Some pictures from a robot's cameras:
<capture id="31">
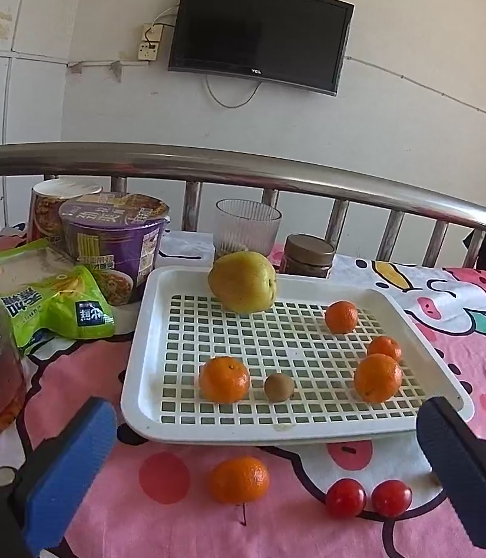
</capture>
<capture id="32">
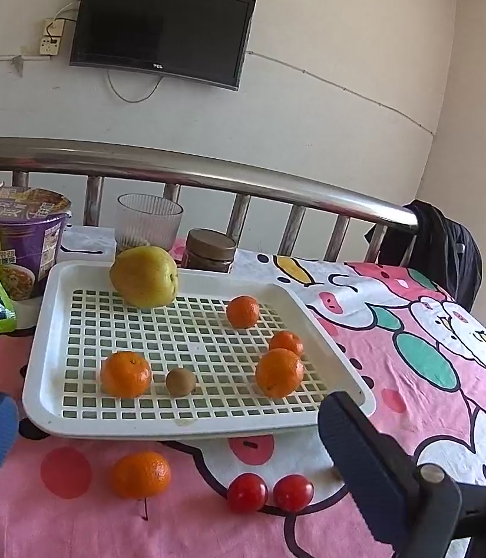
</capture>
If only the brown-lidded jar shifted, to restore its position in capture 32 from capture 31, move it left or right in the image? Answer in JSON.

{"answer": "left"}

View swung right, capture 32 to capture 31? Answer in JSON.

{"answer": "no"}

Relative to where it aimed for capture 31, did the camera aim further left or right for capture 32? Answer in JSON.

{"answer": "right"}

